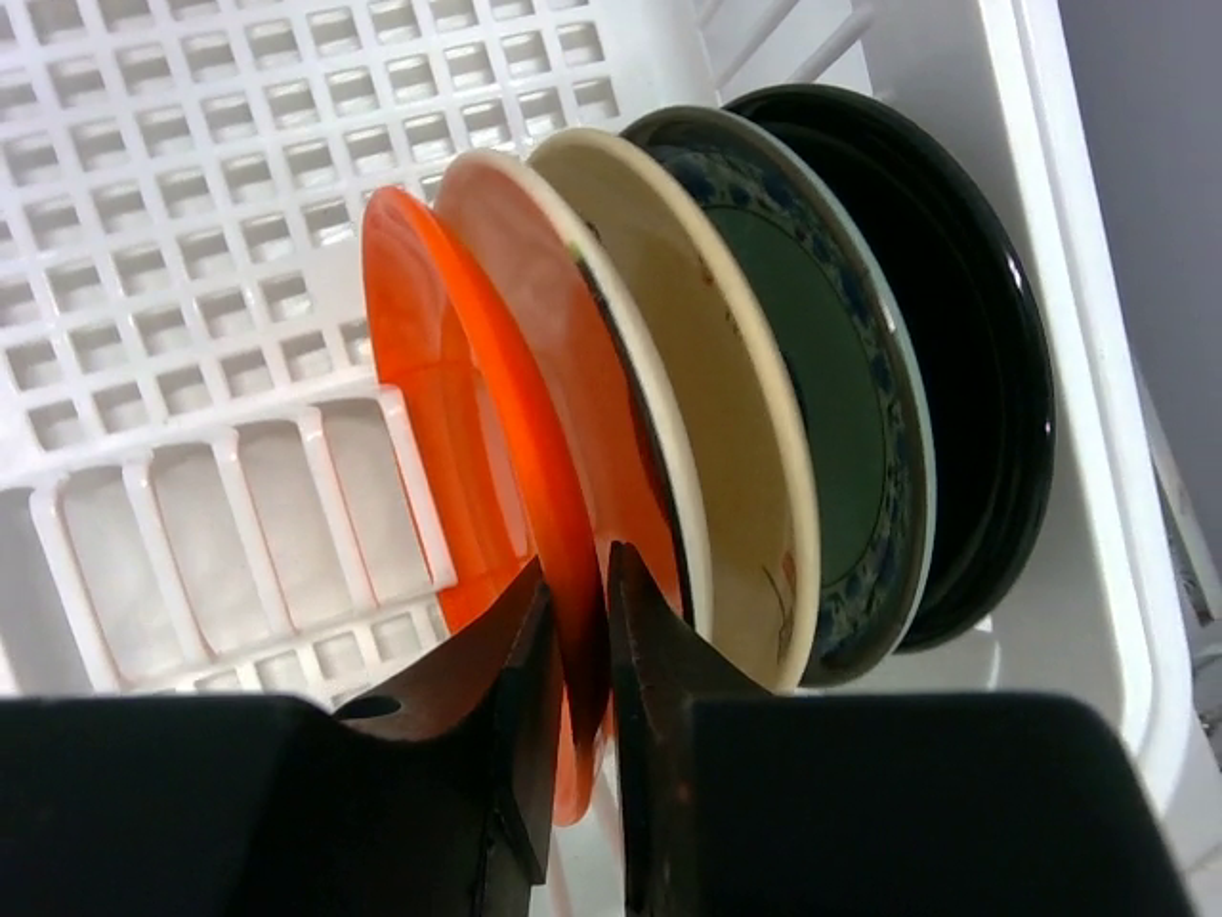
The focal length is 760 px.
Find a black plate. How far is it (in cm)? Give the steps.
Location: (944, 249)
Endpoints: (845, 91), (1006, 591)
Apparent span = √((1006 - 845)² + (591 - 91)²) = 525 px
Real span ≈ 11.2 cm
Distance = focal length · real span / apparent span = 760 · 11.2 / 525 = 16.2 cm
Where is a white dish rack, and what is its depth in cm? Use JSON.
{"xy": [210, 467], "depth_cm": 24.9}
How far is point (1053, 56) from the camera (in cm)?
14.5
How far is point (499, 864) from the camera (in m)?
0.068
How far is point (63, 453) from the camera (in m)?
0.240
